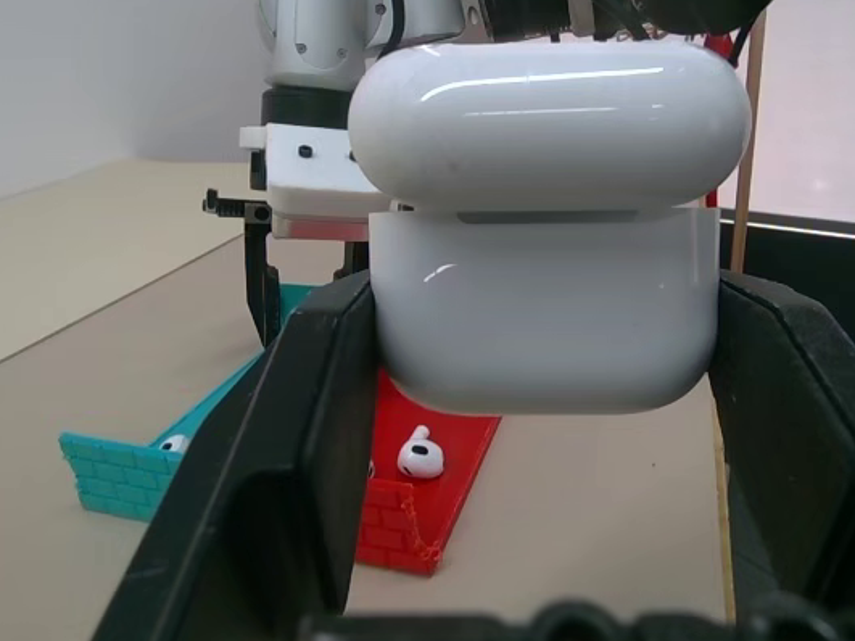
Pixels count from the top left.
| true width of the earbud seen at (419, 461) | 1.6 centimeters |
